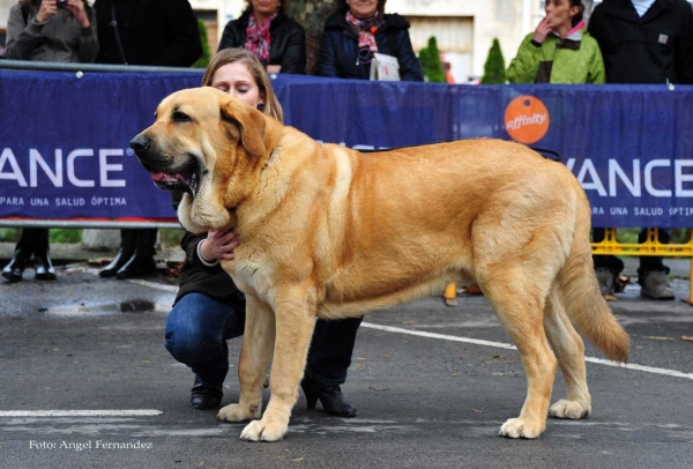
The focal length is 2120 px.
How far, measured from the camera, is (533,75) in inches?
726

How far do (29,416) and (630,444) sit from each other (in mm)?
2869

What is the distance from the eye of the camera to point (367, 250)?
9.65 m

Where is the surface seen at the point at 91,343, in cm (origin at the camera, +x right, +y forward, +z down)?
(-171, 1419, 73)

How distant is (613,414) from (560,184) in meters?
1.42

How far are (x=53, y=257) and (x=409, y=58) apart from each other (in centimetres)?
548

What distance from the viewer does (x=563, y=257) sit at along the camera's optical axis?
973cm

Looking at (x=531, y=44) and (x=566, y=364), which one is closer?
(x=566, y=364)

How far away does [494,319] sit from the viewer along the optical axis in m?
16.2

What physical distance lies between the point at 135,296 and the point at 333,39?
9.13 ft

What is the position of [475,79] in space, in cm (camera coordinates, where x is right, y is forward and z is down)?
(294, 4837, -355)

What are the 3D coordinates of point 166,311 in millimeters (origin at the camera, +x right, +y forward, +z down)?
(-1403, 16531, 600)

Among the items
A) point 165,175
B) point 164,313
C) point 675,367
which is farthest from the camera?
point 164,313

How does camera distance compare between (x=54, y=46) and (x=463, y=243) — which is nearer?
(x=463, y=243)

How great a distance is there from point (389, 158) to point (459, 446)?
4.94 feet

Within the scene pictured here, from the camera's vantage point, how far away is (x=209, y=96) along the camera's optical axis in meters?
9.20

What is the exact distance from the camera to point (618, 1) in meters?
18.6

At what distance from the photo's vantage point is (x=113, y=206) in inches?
672

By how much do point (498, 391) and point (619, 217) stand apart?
19.0ft

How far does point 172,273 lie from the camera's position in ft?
65.0

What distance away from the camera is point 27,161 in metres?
16.9

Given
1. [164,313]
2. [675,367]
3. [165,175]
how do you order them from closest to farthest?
1. [165,175]
2. [675,367]
3. [164,313]

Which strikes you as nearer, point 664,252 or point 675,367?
point 675,367
